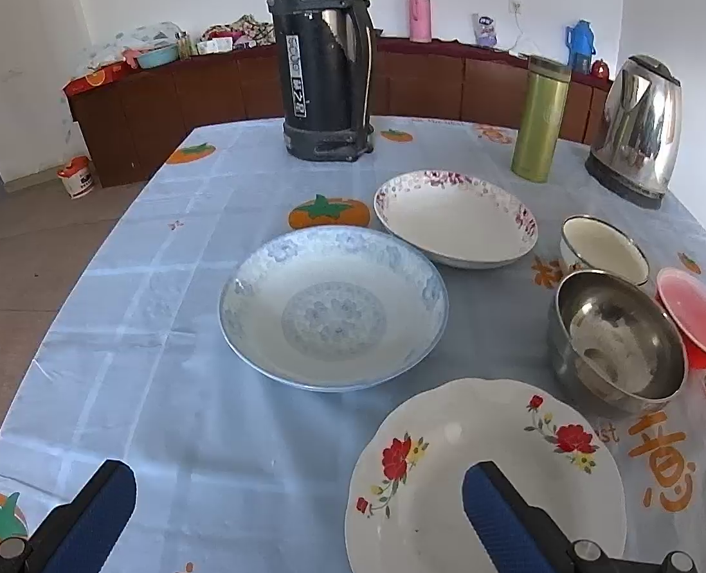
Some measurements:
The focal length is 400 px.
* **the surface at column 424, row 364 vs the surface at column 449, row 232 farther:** The surface at column 449, row 232
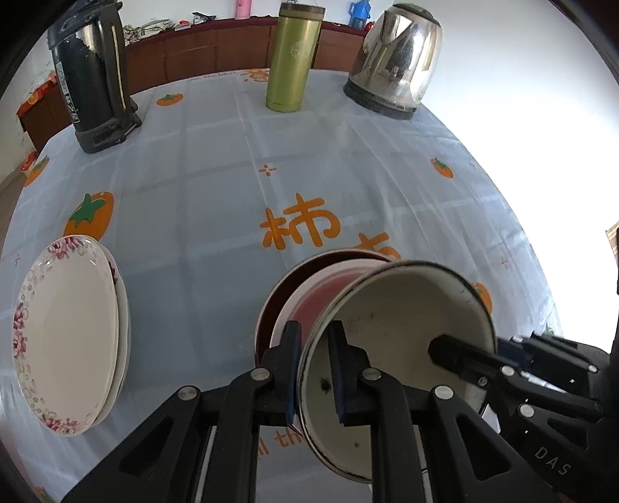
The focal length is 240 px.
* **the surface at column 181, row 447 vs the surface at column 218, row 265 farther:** The surface at column 218, row 265
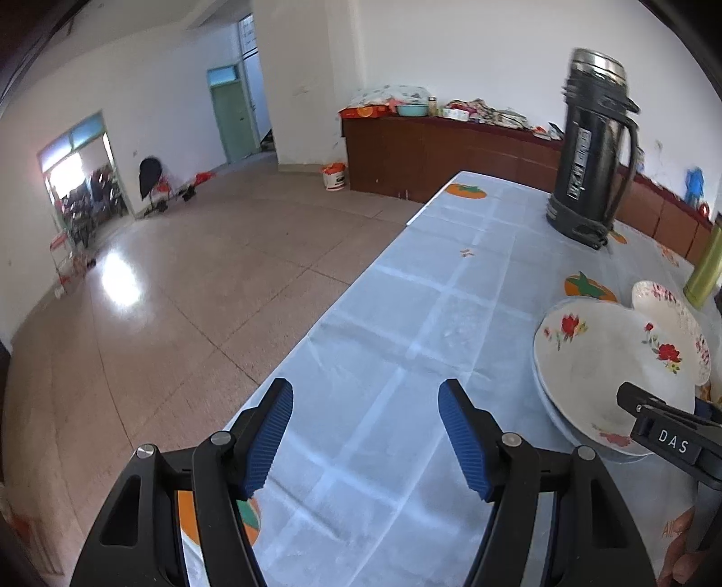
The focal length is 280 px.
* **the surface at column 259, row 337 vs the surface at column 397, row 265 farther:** The surface at column 259, row 337
